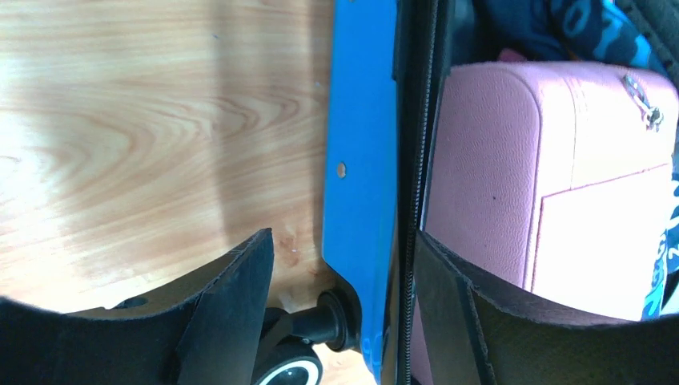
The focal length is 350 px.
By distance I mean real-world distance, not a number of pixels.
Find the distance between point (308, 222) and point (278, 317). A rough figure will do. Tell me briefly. They're about 0.07 m apart.
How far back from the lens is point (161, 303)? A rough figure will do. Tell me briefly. I'd say 0.07 m.
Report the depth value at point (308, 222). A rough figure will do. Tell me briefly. Maybe 0.26 m.
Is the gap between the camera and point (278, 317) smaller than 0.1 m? No.
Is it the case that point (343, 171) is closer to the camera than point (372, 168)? No.
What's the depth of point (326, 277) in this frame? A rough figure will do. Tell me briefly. That's 0.28 m.
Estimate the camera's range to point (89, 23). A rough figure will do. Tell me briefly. That's 0.17 m.
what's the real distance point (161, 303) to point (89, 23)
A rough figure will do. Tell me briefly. That's roughly 0.17 m.
